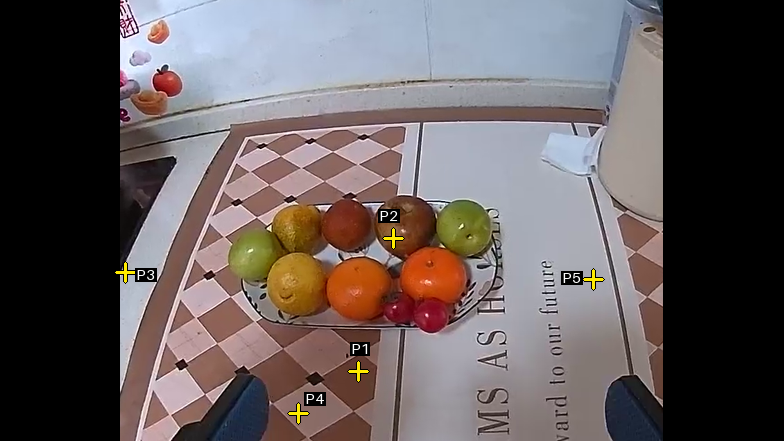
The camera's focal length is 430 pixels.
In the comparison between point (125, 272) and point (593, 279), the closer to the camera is point (593, 279).
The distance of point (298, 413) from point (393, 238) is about 195 millimetres.
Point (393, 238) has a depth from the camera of 422 millimetres.
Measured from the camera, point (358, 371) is 392 millimetres away.
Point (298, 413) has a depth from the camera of 372 millimetres.
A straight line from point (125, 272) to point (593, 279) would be 610 millimetres long.
